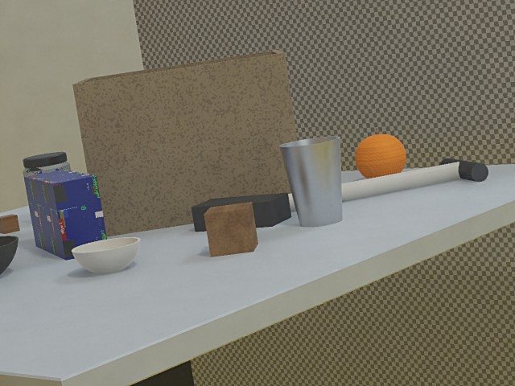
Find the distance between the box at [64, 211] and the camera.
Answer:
1.69 m.
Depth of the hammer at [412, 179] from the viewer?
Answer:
1.85 m.
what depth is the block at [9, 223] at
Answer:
2.03 m.
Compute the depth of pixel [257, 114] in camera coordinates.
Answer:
1.83 m.
